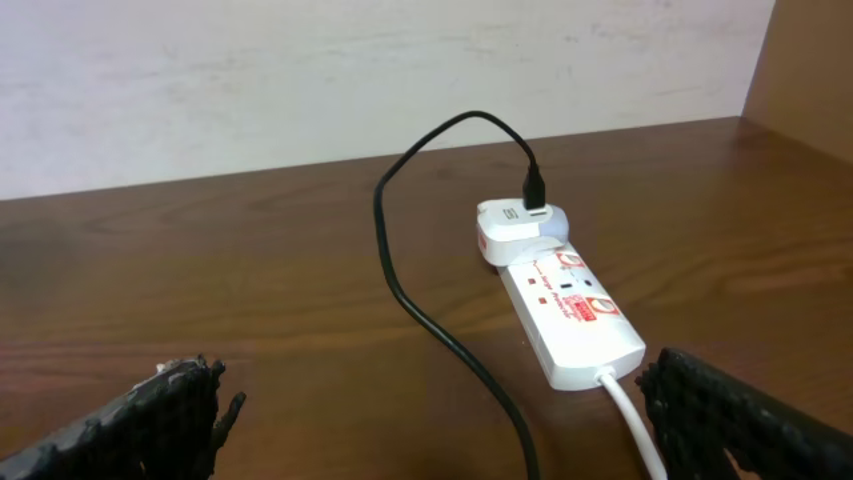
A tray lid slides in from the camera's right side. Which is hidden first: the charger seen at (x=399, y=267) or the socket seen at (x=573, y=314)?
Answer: the socket
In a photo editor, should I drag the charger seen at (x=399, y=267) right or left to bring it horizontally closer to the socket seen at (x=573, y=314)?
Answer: right
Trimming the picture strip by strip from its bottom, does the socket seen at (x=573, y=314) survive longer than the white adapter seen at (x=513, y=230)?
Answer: no
